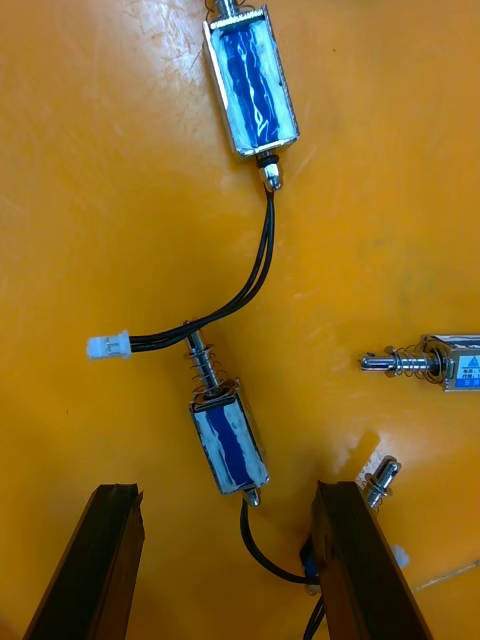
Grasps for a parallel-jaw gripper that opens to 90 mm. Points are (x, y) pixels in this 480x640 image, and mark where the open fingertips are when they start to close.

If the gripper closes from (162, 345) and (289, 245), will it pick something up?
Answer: No

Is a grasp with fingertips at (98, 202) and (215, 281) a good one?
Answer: No

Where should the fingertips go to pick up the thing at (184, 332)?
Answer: [[142, 236], [245, 366]]

